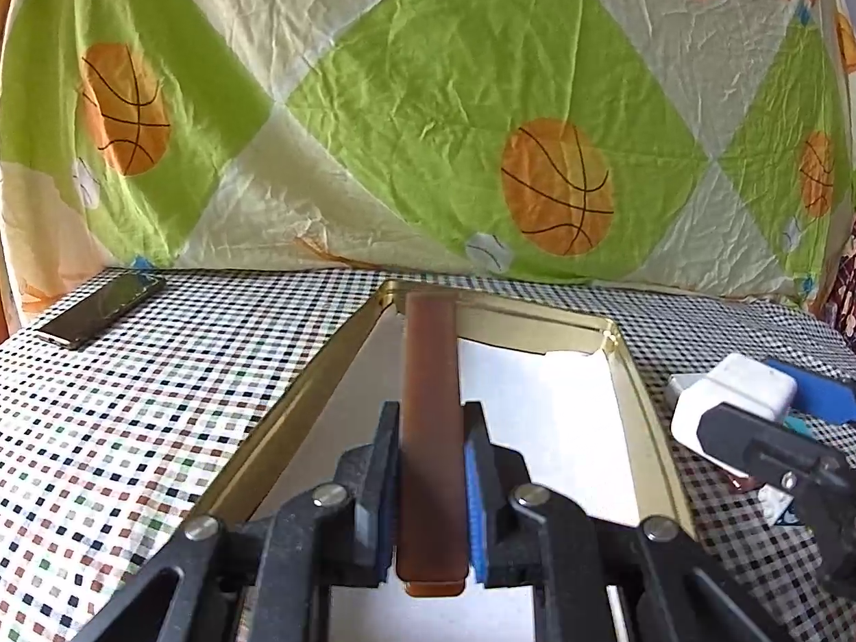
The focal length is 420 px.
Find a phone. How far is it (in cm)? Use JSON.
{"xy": [101, 310], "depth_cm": 32.4}
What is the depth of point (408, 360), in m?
0.119
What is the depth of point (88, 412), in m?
0.210
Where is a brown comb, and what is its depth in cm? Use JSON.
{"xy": [430, 389], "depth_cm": 11.1}
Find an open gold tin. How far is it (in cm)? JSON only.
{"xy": [650, 410], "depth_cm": 21.2}
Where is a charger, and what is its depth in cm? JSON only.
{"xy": [735, 397], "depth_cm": 11.0}
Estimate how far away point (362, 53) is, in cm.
35.8
